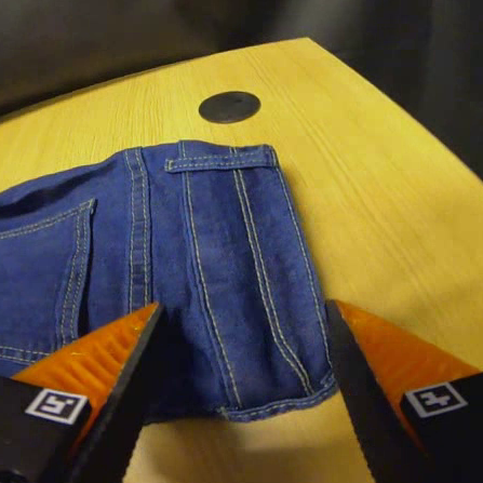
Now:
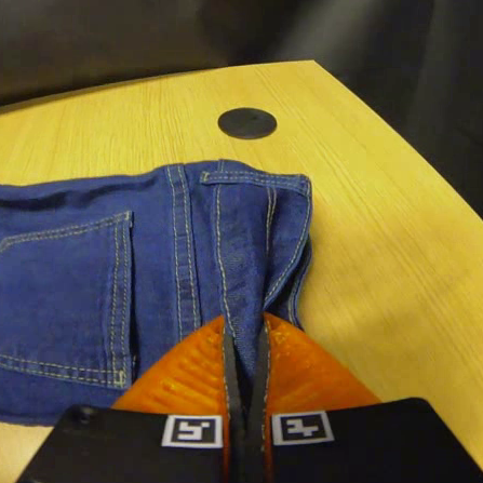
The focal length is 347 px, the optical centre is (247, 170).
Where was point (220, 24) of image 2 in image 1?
[206, 12]
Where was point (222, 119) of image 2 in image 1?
[203, 105]
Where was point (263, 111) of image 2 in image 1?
[247, 93]
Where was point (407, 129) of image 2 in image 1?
[421, 104]
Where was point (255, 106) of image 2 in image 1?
[240, 89]
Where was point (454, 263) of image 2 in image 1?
[456, 243]
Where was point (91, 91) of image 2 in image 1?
[83, 91]
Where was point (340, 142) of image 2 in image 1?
[329, 117]
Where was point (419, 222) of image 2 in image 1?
[415, 197]
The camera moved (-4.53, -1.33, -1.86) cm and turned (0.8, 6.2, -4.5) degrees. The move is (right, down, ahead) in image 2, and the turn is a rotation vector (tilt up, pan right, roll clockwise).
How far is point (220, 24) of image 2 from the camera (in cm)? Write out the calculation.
In image 1: (206, 12)
Lens distortion: too large to triangulate
Depth by eye ~ 38.2 cm
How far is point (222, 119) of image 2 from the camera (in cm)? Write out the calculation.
In image 1: (203, 105)
Lens distortion: too large to triangulate
Depth by eye ~ 34.5 cm
